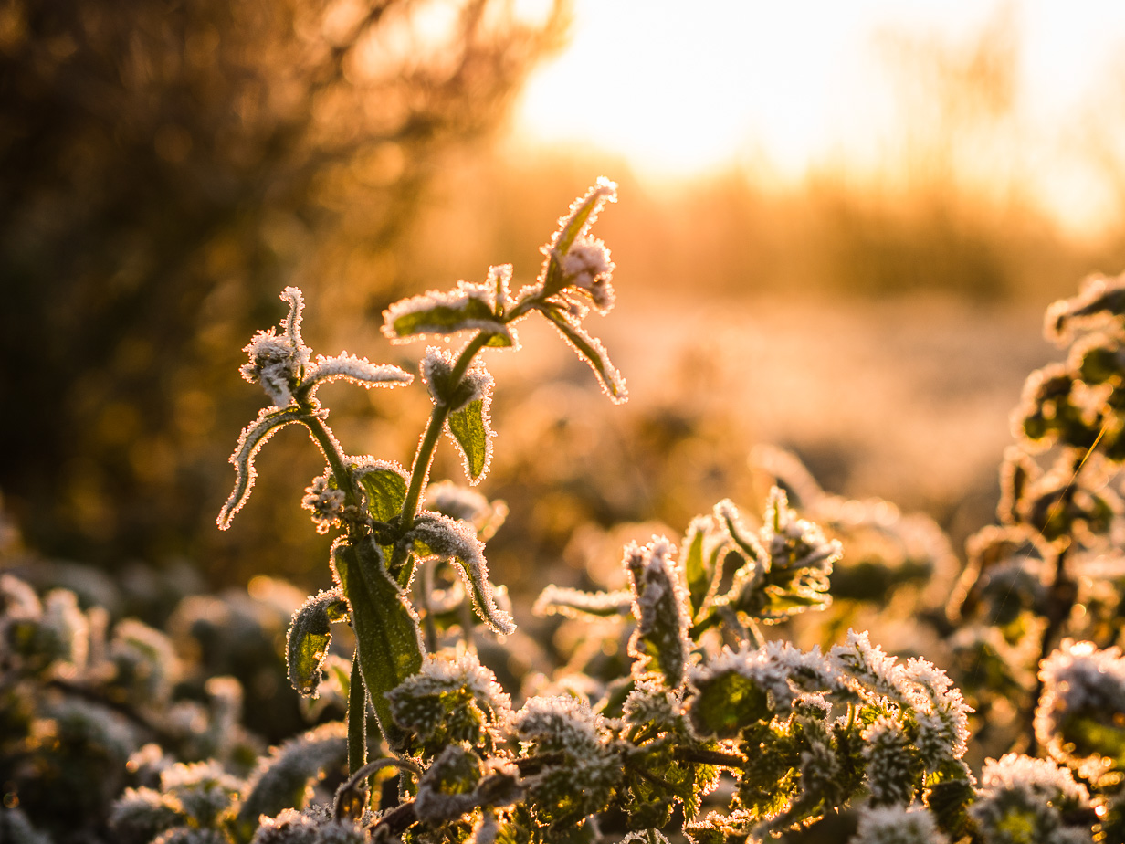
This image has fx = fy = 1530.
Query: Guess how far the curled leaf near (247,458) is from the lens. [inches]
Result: 11.5in
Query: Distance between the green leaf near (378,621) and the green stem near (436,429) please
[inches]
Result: 1.6in
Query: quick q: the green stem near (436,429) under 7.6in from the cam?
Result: no
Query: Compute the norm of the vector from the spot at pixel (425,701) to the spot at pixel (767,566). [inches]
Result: 3.0in
